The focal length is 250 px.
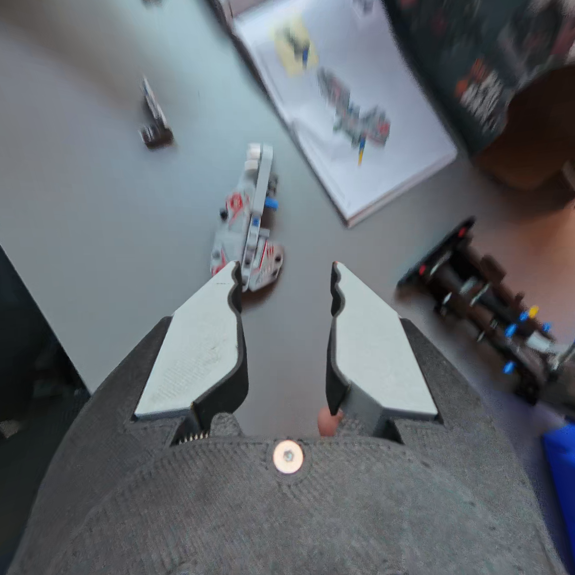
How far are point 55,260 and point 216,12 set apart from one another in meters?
0.242

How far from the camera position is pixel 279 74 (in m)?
0.204

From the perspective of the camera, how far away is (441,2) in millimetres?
185

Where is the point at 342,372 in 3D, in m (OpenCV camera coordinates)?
(0.016, 0.024, 0.072)

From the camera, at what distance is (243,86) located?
20.9 centimetres

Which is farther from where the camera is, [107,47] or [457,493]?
[107,47]

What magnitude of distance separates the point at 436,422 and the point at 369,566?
0.034 metres

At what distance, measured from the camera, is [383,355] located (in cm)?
7.8

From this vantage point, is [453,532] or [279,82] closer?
[453,532]

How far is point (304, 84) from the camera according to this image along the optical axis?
0.689 ft

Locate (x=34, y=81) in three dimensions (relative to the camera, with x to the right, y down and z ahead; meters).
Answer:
(-0.194, -0.158, 0.189)

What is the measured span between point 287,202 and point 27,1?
250mm

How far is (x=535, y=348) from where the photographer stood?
19.2cm

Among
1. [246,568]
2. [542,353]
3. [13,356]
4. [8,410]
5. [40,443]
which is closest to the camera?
[246,568]

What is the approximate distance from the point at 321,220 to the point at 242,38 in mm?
155

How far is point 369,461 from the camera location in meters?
0.049

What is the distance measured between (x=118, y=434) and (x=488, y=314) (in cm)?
25.6

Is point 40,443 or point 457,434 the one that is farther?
point 40,443

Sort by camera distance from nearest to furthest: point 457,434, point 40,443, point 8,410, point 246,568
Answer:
point 246,568, point 457,434, point 40,443, point 8,410

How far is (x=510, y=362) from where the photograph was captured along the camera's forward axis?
20.2cm

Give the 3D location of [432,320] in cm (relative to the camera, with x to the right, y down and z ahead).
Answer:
(13.0, 2.9, 22.1)

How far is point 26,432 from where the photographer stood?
0.245 metres

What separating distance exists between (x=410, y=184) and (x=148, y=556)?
0.868 feet
